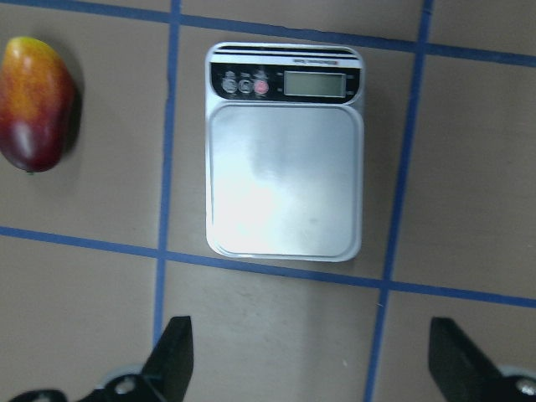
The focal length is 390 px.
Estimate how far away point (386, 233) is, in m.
0.416
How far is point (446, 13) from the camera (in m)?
0.369
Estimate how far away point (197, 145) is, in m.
0.399
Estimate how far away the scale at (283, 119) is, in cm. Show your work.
Real span ~ 20.5 cm
Edges: (281, 258), (285, 44)
Span in the image = sqrt((285 - 281)**2 + (258 - 44)**2) = 214 px
Distance = focal length * real span / span in the image = 390 * 20.5 / 214 = 37.4 cm
